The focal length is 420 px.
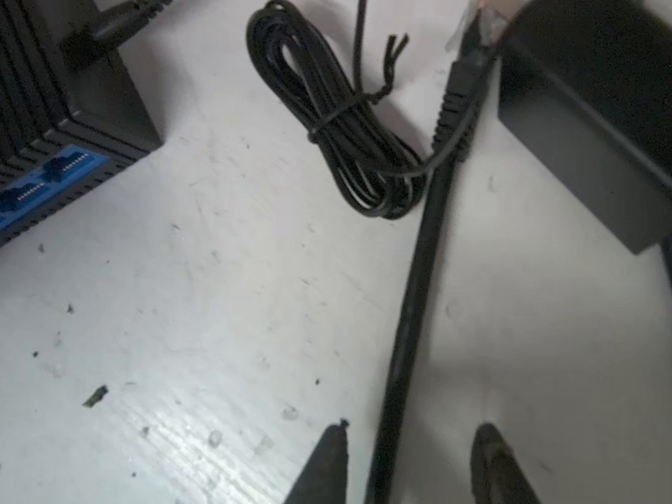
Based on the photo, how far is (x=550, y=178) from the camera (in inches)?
4.17

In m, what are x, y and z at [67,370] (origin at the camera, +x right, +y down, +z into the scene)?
(-0.074, 0.030, 0.139)

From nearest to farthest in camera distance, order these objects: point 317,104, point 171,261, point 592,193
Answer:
point 592,193, point 317,104, point 171,261

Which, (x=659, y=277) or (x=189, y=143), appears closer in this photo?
(x=659, y=277)

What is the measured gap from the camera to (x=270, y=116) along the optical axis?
12.8cm

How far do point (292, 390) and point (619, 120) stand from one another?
0.100m

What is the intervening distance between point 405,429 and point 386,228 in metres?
0.050

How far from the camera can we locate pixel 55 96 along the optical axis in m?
0.111

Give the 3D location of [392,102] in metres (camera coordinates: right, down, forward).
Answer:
(0.017, -0.041, 0.119)

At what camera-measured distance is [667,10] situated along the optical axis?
0.099 metres

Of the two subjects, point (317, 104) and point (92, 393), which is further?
point (92, 393)

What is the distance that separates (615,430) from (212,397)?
106 mm

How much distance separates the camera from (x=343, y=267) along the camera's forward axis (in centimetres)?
12.0

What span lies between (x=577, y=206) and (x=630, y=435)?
0.181 ft

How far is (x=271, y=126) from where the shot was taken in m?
0.128

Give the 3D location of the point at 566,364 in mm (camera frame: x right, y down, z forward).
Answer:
(60, 27, 103)

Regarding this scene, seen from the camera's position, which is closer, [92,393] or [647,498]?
[647,498]

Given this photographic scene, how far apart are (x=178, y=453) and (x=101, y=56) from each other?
0.106 m

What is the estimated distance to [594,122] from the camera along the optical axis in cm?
7.2

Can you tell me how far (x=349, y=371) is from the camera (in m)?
0.118

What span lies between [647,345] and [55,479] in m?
0.162

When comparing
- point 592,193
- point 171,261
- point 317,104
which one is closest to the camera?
point 592,193

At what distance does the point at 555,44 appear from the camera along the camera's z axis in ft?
0.245
